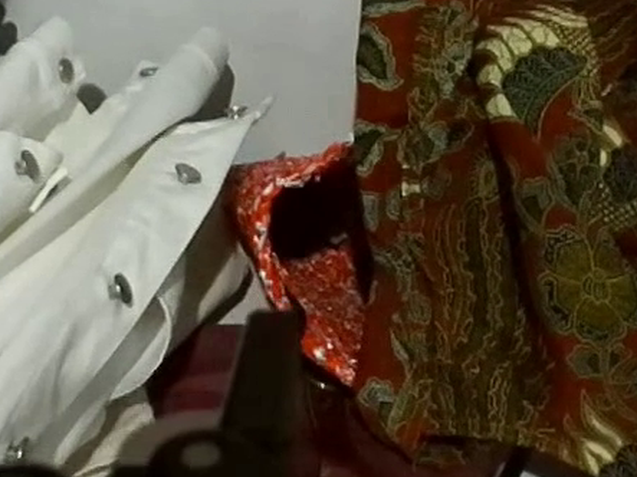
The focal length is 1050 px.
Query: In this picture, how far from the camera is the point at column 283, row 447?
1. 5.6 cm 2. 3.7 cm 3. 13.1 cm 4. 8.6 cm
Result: 3
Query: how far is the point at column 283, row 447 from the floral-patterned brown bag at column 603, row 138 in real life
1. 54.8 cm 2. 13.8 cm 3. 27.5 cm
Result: 1
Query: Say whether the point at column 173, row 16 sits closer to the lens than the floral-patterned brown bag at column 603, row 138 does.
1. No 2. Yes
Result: 1
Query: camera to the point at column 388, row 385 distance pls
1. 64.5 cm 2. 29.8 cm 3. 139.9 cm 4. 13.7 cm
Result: 1
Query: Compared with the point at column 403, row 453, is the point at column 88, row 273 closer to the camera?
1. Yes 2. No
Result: 1
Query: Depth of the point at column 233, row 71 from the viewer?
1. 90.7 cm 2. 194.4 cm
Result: 1
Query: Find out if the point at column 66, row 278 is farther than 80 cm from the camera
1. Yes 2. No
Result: 2
